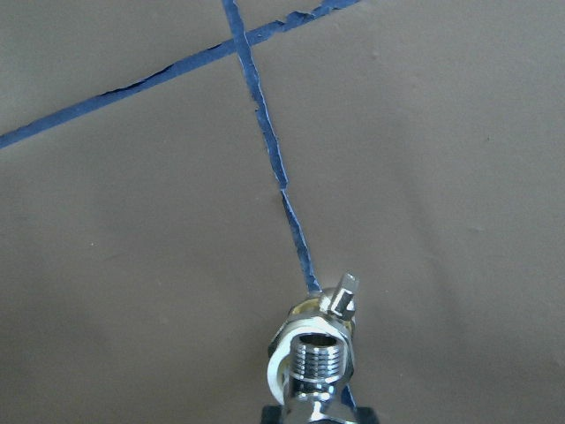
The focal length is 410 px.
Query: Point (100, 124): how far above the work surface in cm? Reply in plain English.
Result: Measured up from the work surface, point (100, 124) is at 0.0 cm.
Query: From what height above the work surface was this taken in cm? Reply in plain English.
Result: The camera is 27.3 cm above the work surface.
